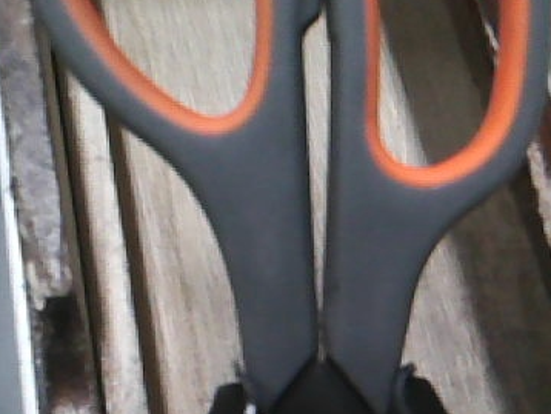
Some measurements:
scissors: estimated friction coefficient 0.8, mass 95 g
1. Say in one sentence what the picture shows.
It shows a close-up of grey and orange scissor handles over a worn wooden surface.
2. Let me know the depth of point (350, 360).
Roughly 12.0 cm from the viewpoint.
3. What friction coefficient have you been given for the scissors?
0.8
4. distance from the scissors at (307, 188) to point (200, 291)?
About 10.1 cm, straight-line.
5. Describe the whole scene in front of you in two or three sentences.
A pair of dark grey scissors with orange-lined handles fills most of the view, with the handles at the top. Behind them is a worn, wooden-looking surface with long strips and dark gaps. Dark shapes, probably parts of the gripper, are at the bottom edge.
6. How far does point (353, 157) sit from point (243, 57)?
It's about 13.4 cm.
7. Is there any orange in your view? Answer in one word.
Yes
